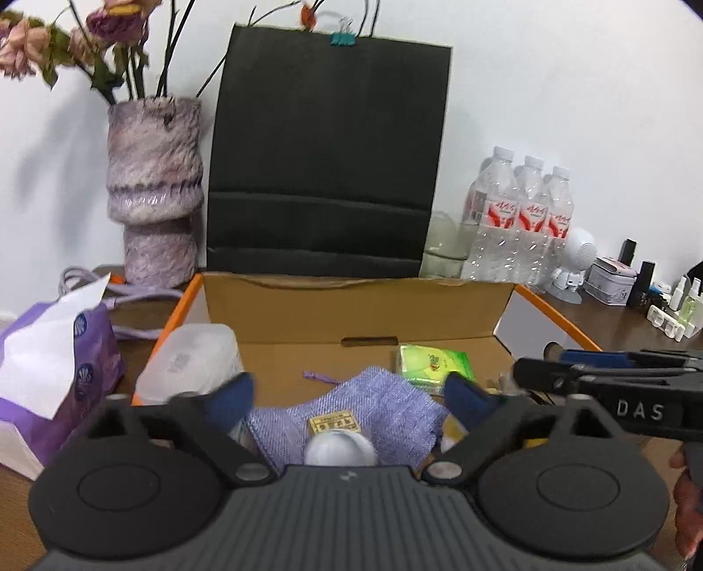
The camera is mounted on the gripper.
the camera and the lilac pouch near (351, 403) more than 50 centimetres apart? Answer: No
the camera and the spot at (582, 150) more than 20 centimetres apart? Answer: Yes
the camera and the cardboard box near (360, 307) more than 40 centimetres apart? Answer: No
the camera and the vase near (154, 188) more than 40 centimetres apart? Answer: No
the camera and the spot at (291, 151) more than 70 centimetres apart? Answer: No
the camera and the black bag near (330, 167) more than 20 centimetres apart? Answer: Yes
